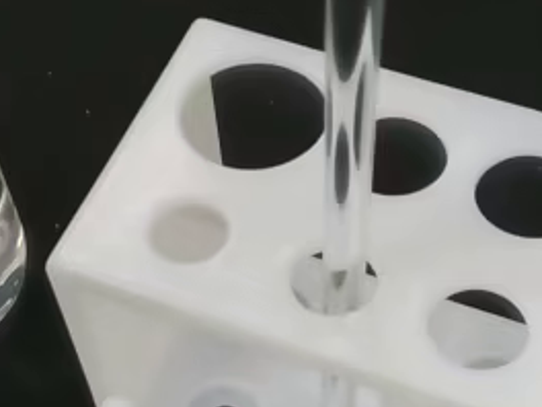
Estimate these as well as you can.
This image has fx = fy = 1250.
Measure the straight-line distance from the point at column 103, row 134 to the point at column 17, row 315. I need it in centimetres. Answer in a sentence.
Measured point to point, the point at column 103, row 134 and the point at column 17, row 315 are 6.5 cm apart.
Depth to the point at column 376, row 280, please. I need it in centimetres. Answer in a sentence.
Along the camera's viewing axis, the point at column 376, row 280 is 23.4 cm out.
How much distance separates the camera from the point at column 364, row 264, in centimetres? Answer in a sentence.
The point at column 364, row 264 lies at roughly 22.7 cm from the camera.
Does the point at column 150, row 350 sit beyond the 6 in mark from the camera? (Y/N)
Y
